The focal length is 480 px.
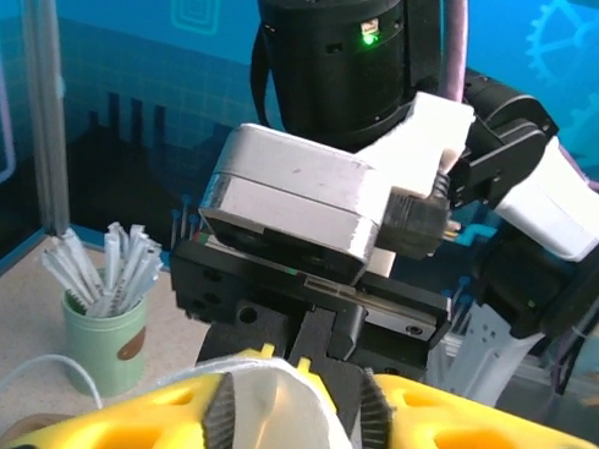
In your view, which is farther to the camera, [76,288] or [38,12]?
[38,12]

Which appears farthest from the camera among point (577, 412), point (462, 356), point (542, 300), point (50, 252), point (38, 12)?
point (577, 412)

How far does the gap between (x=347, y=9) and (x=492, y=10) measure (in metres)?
0.61

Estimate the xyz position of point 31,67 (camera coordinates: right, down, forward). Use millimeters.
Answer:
(-454, -265, 789)

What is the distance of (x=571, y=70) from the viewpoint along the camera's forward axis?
0.69 meters

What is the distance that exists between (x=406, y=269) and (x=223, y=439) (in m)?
0.84

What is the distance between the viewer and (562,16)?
65.8 centimetres

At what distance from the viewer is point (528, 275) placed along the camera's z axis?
1.406ft

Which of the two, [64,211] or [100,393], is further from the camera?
[64,211]

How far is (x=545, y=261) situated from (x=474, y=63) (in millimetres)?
398

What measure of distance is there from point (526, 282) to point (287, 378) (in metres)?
0.39

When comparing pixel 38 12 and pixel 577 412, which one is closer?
pixel 38 12

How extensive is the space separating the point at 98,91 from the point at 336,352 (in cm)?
81.0

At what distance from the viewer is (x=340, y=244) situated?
0.11 meters

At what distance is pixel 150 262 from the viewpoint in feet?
2.06

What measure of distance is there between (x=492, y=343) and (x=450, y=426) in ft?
1.47

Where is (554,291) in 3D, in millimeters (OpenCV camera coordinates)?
(220, 58, 412)

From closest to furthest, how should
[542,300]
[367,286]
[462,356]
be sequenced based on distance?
1. [367,286]
2. [542,300]
3. [462,356]

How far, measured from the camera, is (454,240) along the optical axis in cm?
83.3

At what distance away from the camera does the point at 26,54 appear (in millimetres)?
774

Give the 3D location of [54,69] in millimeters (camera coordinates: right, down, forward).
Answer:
(-421, -266, 802)

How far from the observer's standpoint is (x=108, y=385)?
65.8cm

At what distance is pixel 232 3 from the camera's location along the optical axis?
2.314 ft
